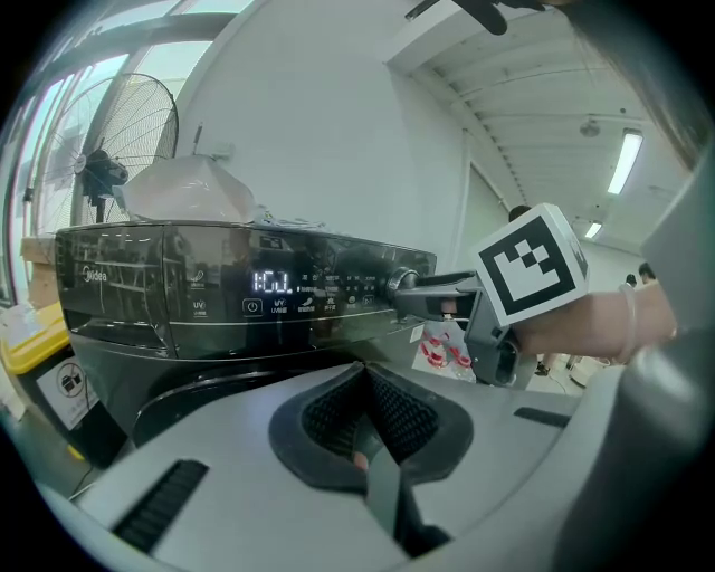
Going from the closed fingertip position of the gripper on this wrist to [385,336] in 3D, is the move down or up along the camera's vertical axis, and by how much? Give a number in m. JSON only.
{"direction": "down", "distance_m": 0.029}

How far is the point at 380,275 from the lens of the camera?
8.69 inches

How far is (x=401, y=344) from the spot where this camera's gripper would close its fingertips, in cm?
19.9

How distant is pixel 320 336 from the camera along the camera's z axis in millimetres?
186

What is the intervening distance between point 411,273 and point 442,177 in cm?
161.8

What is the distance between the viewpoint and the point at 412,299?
183mm

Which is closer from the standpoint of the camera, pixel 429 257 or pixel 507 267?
pixel 507 267

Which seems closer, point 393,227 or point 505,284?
point 505,284

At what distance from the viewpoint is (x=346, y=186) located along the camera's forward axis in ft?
2.943

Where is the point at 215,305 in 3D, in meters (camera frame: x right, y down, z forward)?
(-0.131, 0.020, 0.124)

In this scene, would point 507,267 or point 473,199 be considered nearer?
point 507,267

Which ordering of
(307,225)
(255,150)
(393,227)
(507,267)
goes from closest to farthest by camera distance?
(507,267) < (307,225) < (255,150) < (393,227)

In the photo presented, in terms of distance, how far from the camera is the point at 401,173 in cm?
107.1

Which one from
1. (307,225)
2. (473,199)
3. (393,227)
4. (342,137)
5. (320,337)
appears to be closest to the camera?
(320,337)

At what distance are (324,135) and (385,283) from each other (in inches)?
38.66

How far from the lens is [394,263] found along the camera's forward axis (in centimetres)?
23.2

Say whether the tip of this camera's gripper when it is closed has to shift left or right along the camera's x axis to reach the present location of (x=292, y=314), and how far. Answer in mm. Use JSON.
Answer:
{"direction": "left", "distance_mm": 78}

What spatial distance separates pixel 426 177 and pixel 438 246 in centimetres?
64.4

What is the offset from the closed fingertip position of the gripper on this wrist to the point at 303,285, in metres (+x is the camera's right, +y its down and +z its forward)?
(-0.066, -0.052, 0.055)

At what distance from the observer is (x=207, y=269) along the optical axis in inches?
4.54

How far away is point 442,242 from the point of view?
1555 millimetres

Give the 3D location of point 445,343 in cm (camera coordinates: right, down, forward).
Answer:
(61.2, 43.6, 111.8)

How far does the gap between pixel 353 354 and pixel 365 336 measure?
0.030 m

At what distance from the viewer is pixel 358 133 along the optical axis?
0.822 metres

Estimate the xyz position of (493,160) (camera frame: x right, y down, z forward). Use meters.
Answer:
(1.944, -1.822, 1.768)

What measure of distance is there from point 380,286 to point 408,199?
3.899 feet

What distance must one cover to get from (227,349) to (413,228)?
1368mm
